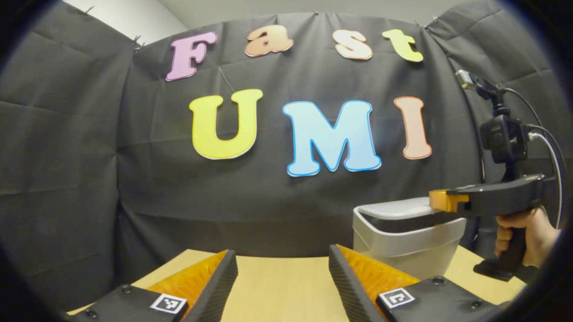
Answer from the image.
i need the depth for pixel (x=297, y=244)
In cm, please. approx. 80.7 centimetres
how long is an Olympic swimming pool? An Olympic pool is 50 metres long.
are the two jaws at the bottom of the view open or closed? They're open, with a wide gap between them.
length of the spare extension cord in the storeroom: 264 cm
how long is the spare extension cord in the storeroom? It's 264 cm long.
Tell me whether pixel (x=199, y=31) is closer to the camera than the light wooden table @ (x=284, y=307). no
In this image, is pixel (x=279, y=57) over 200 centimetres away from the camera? no
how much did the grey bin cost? can't tell from the photo
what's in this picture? A gripper's two jaws over a light table, with a grey bin and a hand holding another gripper device on the right, and colourful letters spelling "Fast UMI" on a black curtain behind.
